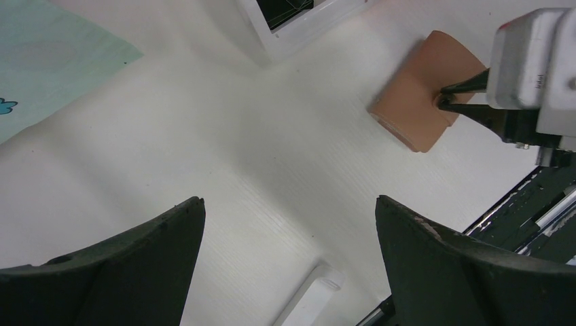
> How far does point (75, 36) lie from the point of view of this shot? Measure in m. Roughly is fine. Tell me briefly.
Close to 0.17 m.
> checking depth order, point (32, 24) or point (132, 197) nearer the camera? Tell me briefly.
Point (32, 24).
> i need the depth for point (356, 29)
Measure in m. Roughly is fine. Tell me briefly.
About 0.31 m.
> What's the camera's distance to point (241, 51)? Measure in m. Roughly is fine. Tell me briefly.
Somewhere near 0.30 m.
> Depth to point (461, 115), please. Measure in m. Roughly is fine. Tell me briefly.
0.33 m from the camera.
> I'd like the distance from the camera to point (9, 141). Measure in m. Roughly is fine. Tell me briefly.
About 0.31 m from the camera.
